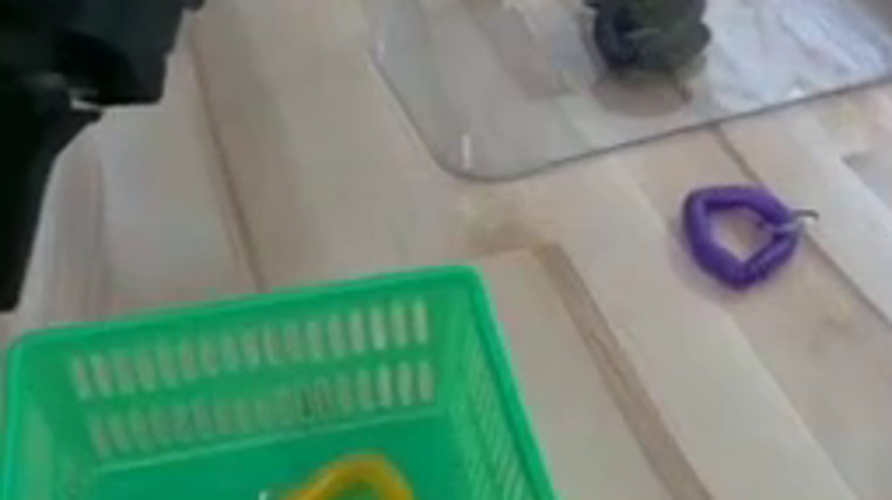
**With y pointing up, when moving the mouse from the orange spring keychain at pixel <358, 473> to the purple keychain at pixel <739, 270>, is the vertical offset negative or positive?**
positive

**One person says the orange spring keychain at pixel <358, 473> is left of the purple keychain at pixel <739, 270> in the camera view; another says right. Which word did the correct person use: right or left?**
left

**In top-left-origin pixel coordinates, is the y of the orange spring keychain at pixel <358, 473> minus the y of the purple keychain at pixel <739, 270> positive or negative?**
positive

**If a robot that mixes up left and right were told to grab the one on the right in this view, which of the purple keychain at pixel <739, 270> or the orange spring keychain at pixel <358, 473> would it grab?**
the orange spring keychain

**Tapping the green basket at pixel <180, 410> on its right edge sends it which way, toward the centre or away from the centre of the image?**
away from the centre

